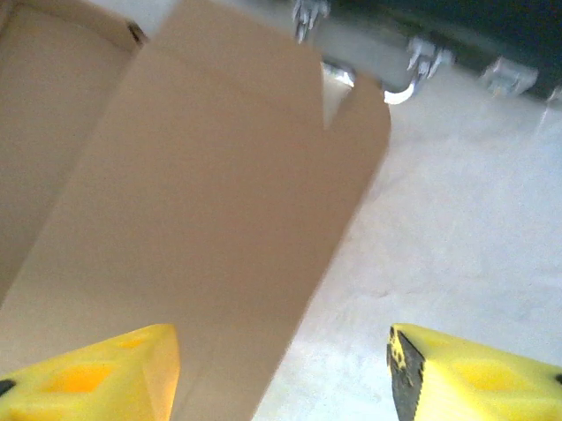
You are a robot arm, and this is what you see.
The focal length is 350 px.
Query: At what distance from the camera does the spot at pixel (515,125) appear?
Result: Around 25.7 centimeters.
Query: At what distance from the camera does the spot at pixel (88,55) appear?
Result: Around 32.4 centimeters.
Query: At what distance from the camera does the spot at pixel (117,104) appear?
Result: Around 24.5 centimeters.
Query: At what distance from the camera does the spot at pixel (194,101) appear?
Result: Around 24.3 centimeters.
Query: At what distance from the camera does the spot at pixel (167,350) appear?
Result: Around 8.7 centimeters.
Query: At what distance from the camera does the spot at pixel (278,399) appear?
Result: Around 32.3 centimeters.
